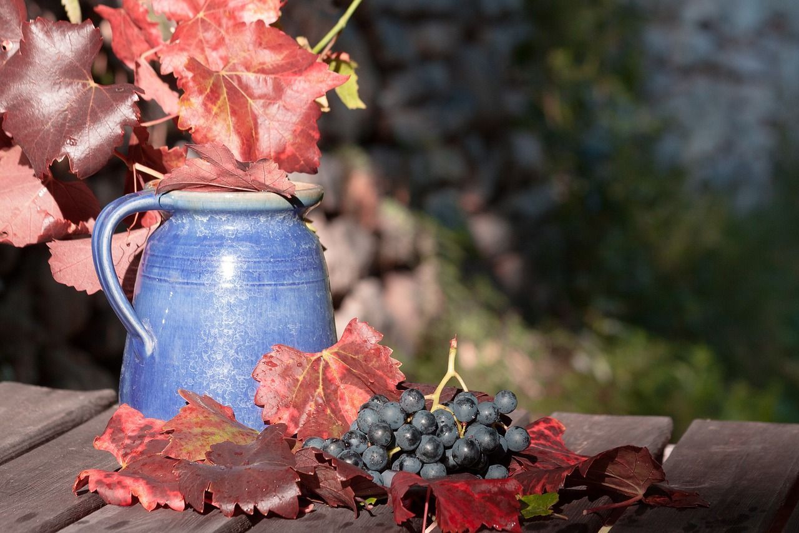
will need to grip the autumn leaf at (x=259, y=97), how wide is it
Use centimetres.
9.5 cm
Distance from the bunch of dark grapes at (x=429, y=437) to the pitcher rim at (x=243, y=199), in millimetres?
My estimate is 197 mm.
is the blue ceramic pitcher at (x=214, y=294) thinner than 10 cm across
no
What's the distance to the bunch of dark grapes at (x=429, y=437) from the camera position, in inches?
Close to 33.9 in.
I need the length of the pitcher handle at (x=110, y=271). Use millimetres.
100 mm, roughly.
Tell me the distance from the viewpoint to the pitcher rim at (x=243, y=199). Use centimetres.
That's 93.2 cm.
